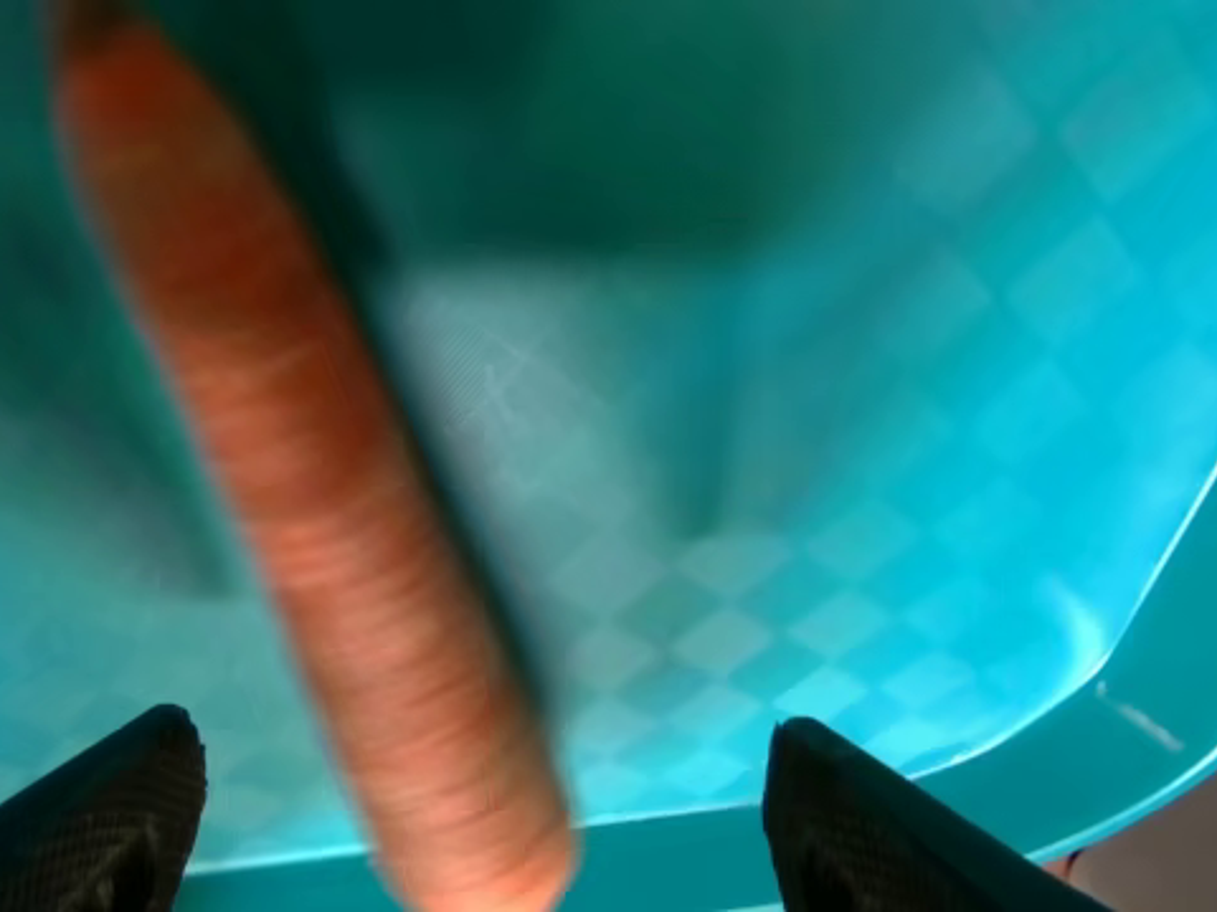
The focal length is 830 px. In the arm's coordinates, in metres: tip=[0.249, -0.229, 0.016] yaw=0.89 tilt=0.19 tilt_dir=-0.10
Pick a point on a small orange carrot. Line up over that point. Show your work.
Small orange carrot: pixel (330, 530)
Going straight down, the gripper lands at: (467, 652)
Error right in the image ≈ -0.015 m
Error up in the image ≈ 0.022 m
Image right, in the arm's axes = (cos(yaw), sin(yaw)) = (cos(0.89), sin(0.89)) = (0.629, 0.777)
Image up, in the arm's axes = (-sin(yaw), cos(yaw)) = (-0.777, 0.629)
Move = error right · image right + error up · image up = -0.015 · (0.629, 0.777) + 0.022 · (-0.777, 0.629) = (-0.027, 0.002) m
Target = tip + move = (0.249, -0.229) + (-0.027, 0.002) = (0.222, -0.227) m
Length of the move = √((-0.027)² + 0.002²) = 0.027 m
Lined up already (within 0.02 m)? 0.027 ≥ 0.02, so no
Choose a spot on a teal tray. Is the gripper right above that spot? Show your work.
Teal tray: pixel (891, 381)
Going straight down, the gripper lands at: (467, 652)
Error right in the image ≈ 0.051 m
Error up in the image ≈ 0.035 m
Image right, in the arm's axes = (cos(yaw), sin(yaw)) = (cos(0.89), sin(0.89)) = (0.629, 0.777)
Image up, in the arm's axes = (-sin(yaw), cos(yaw)) = (-0.777, 0.629)
Move = error right · image right + error up · image up = 0.051 · (0.629, 0.777) + 0.035 · (-0.777, 0.629) = (0.005, 0.062) m
Target = tip + move = (0.249, -0.229) + (0.005, 0.062) = (0.254, -0.167) m
Length of the move = √(0.005² + 0.062²) = 0.062 m
Lined up (within 0.02 m)? 0.062 ≥ 0.02, so no
